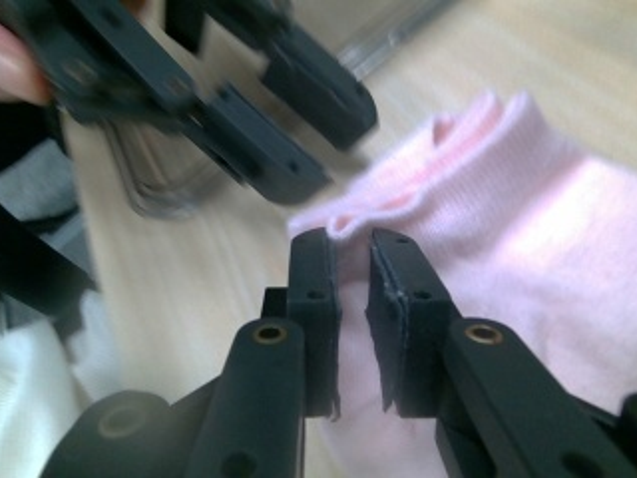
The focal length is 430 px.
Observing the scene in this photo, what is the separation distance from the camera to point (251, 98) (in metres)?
0.195

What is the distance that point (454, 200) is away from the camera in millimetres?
97

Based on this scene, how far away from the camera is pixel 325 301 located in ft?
0.236

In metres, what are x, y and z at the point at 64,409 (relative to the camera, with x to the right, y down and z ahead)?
(-0.139, 0.093, 0.233)

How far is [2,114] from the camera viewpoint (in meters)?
1.251

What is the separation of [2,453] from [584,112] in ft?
0.922

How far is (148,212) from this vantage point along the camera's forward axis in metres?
0.183

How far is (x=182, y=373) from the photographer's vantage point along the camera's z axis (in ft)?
0.495

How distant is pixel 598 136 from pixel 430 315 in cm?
9.7

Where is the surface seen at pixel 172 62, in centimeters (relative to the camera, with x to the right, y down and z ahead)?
(-3.7, -4.5, 10.9)

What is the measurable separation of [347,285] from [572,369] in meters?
0.048

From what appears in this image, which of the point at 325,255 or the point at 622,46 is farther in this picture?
the point at 622,46

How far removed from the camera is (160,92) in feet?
0.349

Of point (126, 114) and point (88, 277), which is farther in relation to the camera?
point (88, 277)

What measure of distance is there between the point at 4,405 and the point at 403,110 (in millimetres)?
248

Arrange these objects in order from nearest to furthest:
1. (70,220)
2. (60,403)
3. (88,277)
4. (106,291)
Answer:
(106,291) → (60,403) → (88,277) → (70,220)

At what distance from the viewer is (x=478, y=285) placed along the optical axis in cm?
9.6
